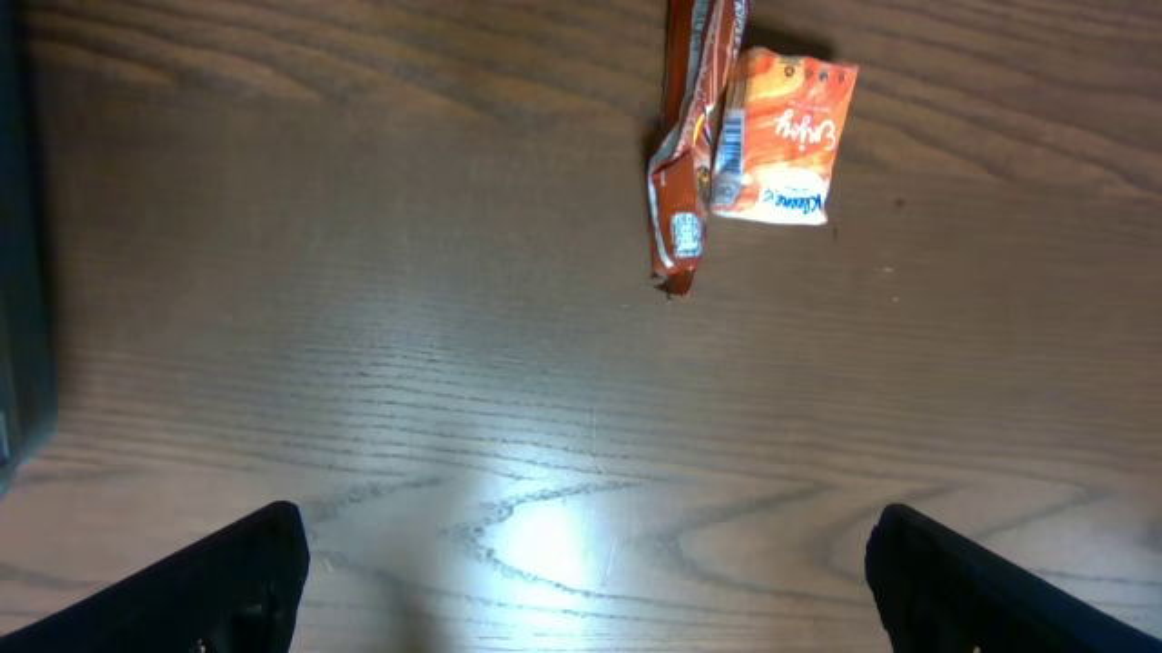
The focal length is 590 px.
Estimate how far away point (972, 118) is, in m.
0.304
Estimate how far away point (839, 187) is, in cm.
30.2
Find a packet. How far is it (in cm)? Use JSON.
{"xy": [788, 97], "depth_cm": 25.6}
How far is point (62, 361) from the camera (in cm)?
27.1
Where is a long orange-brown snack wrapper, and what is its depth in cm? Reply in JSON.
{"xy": [703, 29], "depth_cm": 24.6}
